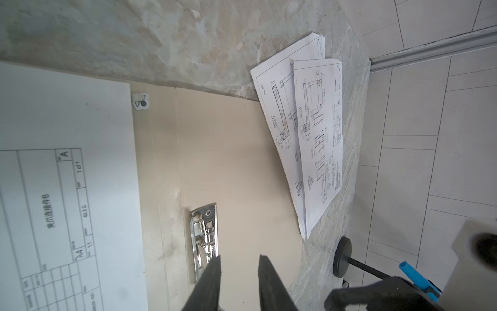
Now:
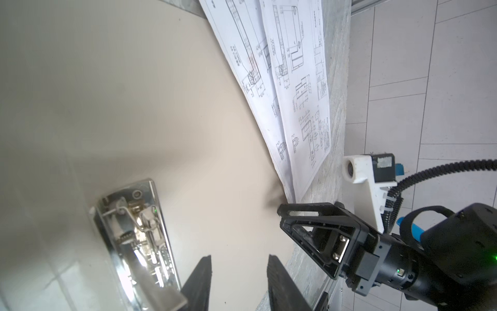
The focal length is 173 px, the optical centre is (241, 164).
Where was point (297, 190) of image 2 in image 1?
[308, 222]
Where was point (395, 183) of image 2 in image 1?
moved
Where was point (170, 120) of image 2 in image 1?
[231, 167]
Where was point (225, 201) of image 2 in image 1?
[254, 223]
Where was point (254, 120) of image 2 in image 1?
[281, 165]
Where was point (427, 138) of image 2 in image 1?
[436, 191]
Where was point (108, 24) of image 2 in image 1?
[212, 115]
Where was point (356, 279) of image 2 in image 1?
moved
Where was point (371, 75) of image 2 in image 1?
[385, 125]
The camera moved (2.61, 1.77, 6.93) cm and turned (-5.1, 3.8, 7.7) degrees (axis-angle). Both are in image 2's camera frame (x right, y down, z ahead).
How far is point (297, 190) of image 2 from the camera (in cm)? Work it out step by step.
In image 1: (308, 222)
Lens distortion: small
Corrected for the turn = (308, 222) rotated by (5.1, -3.8, -7.7) degrees = (300, 196)
Parallax in y = 196 − 190 = 6 px, too small to triangulate
Depth by eye ≈ 29.4 cm
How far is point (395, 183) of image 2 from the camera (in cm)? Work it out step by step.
In image 1: it moved, so can't triangulate
Depth by eye ≈ 19.3 cm
